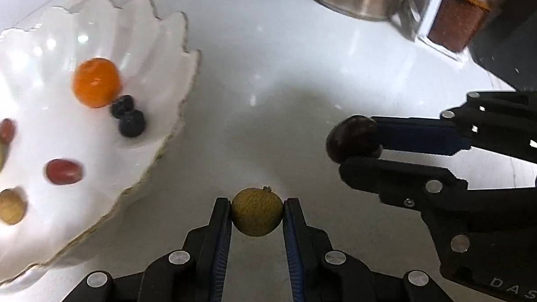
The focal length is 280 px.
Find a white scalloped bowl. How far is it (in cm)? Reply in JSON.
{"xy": [22, 83], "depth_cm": 21.1}
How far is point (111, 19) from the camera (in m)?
0.230
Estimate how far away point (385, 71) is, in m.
0.288
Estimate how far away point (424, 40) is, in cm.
34.8
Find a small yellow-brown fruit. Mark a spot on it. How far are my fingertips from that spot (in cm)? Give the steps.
Where the fingertips would meet: at (256, 207), depth ≈ 13.1 cm
Small yellow-brown fruit: at (255, 208), depth ≈ 11.3 cm
Ahead = object depth − fingertip depth = 11.3 − 13.1 = -1.8 cm
Right of the fingertips ≈ 0.0 cm
Down from the fingertips ≈ -0.4 cm
Straight-line distance = √(ahead² + right² + down²) = √((-1.8)² + 0.0² + (-0.4)²) = 1.8 cm
